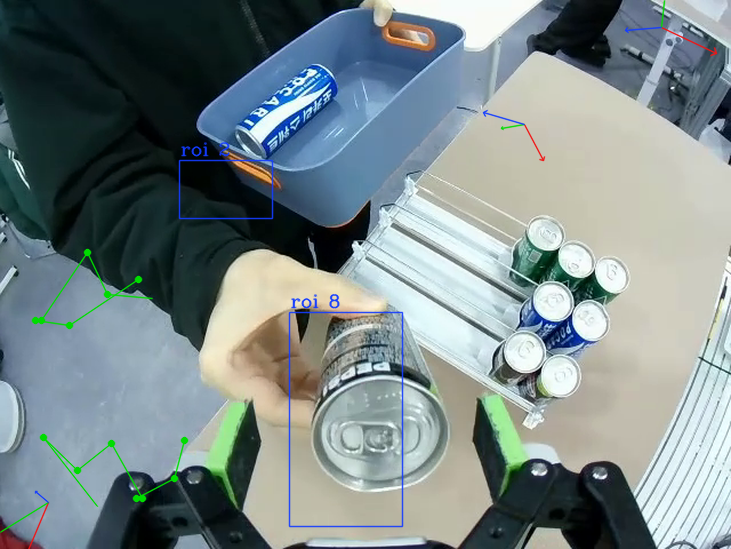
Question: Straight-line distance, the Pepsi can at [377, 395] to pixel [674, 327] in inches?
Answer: Approx. 25.8 in

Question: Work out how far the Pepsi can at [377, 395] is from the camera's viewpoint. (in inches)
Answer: Approx. 6.1 in

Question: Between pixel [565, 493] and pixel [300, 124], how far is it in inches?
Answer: Approx. 18.2 in

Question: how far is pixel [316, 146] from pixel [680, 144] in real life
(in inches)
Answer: Approx. 31.7 in

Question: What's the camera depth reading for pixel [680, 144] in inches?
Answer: Approx. 27.3 in

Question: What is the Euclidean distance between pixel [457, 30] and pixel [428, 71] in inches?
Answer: Approx. 3.5 in

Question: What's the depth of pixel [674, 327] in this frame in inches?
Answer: Approx. 21.9 in

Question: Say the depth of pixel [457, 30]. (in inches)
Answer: Approx. 16.0 in

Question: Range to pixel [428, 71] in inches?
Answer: Approx. 15.0 in

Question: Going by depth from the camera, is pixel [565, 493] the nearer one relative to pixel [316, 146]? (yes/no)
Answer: Yes

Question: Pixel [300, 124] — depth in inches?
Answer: Approx. 18.2 in

